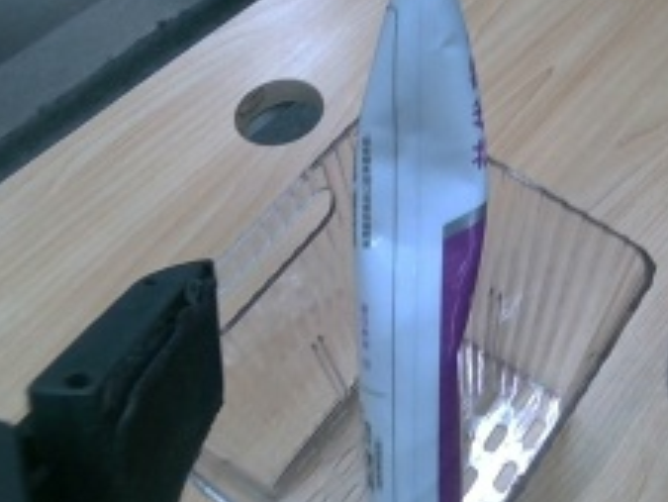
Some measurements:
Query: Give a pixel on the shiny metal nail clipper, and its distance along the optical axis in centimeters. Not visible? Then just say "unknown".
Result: unknown
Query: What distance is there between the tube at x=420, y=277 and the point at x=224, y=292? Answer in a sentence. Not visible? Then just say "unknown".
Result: It's about 5.2 cm.
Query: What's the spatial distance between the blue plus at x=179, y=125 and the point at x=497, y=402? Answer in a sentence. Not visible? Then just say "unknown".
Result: unknown
